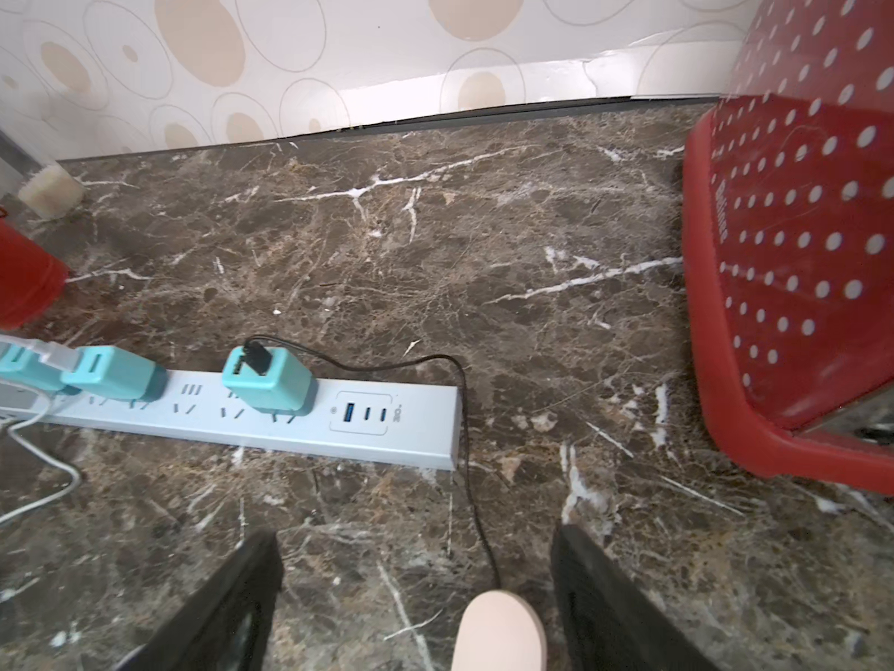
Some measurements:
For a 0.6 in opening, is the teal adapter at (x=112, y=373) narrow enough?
no
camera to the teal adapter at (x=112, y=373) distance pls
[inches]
10.2 in from the camera.
